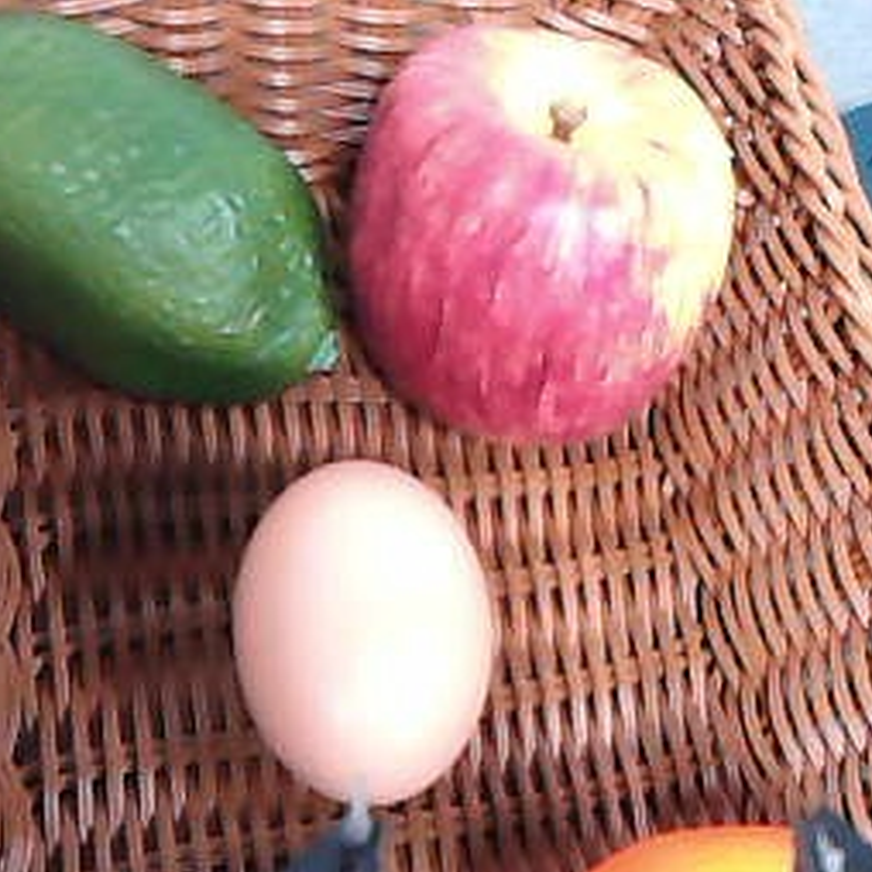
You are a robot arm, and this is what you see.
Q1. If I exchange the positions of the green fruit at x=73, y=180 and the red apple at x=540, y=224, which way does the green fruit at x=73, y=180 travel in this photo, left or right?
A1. right

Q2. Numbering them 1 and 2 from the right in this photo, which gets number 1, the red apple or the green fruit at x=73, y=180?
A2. the red apple

